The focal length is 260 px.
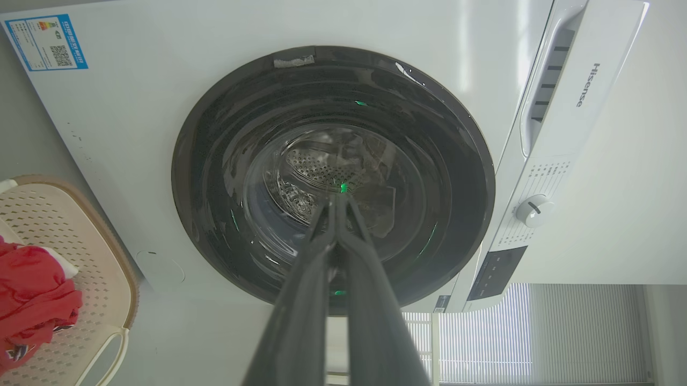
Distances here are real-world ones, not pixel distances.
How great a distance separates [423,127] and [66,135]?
55.8 centimetres

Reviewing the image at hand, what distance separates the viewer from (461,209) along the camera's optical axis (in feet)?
1.284

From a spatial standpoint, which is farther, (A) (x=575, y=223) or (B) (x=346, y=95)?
(A) (x=575, y=223)

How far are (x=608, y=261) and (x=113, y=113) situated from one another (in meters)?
0.992

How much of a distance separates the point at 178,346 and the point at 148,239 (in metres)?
0.410

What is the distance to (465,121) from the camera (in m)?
0.321

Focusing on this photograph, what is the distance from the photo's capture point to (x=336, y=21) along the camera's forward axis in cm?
29.3

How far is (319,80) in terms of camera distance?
0.306m

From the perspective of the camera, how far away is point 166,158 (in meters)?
0.411

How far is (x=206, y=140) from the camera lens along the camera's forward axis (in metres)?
0.356

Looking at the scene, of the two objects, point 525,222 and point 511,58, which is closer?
point 511,58

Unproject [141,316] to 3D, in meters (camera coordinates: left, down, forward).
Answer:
(0.471, 0.309, 0.598)

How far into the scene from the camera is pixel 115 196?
0.466 m

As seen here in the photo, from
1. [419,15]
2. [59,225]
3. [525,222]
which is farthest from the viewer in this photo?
[525,222]

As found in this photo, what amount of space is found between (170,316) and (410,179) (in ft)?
2.388

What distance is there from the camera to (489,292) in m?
0.593

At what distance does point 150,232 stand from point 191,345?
0.475 metres

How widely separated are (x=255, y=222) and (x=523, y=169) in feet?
1.438

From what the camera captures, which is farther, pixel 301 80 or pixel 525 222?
pixel 525 222

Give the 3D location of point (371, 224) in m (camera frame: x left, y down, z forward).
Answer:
(-0.055, 0.075, 0.494)

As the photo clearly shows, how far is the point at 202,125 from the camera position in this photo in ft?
1.125

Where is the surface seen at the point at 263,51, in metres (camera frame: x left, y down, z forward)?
(0.095, -0.160, 0.314)

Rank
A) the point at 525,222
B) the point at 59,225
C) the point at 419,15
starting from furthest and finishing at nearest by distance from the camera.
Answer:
the point at 525,222
the point at 59,225
the point at 419,15
